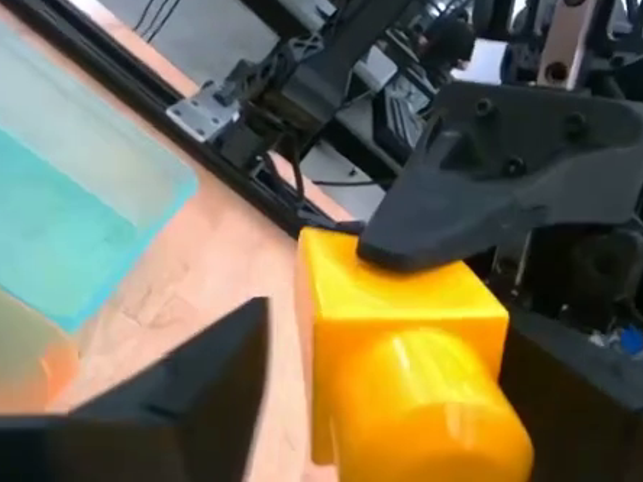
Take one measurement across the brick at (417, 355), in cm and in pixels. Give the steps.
Actual span ≈ 3.4 cm
Edges: (313, 362), (502, 350)
Apparent span = √((502 − 313)² + (362 − 350)²) = 189 px
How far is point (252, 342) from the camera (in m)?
0.089
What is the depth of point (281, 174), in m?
0.585
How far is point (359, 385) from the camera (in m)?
0.073
